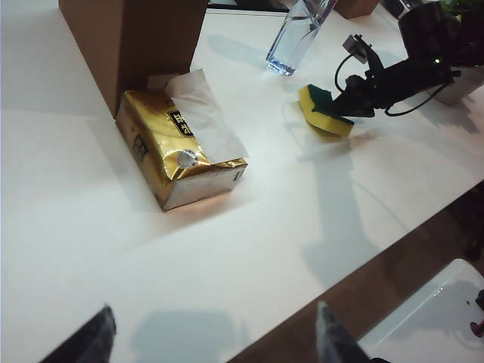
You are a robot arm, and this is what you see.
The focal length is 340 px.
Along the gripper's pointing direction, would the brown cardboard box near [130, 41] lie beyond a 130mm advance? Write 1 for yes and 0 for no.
1

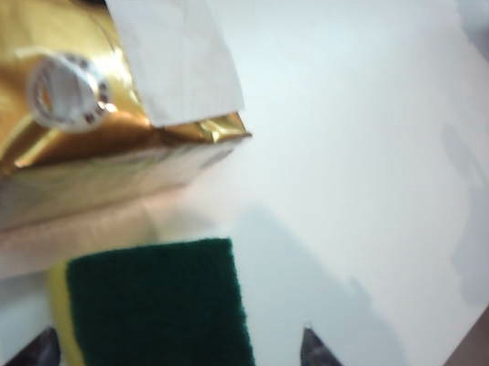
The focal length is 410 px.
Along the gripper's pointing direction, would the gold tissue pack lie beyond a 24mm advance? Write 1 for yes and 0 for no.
1

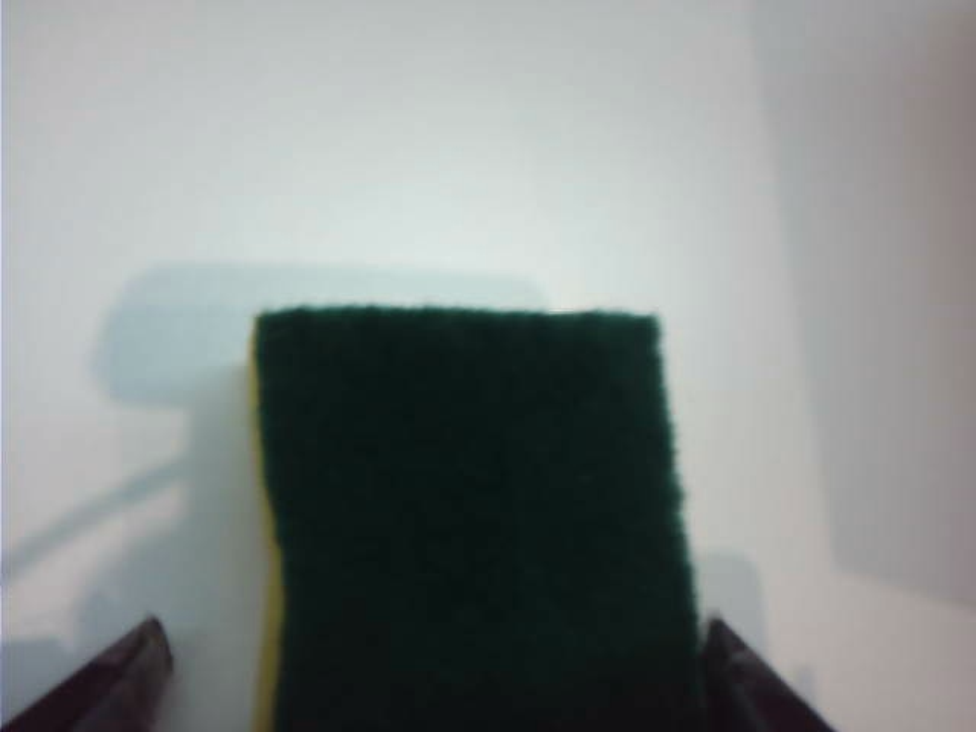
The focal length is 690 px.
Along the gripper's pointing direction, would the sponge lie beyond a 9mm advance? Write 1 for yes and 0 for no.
1

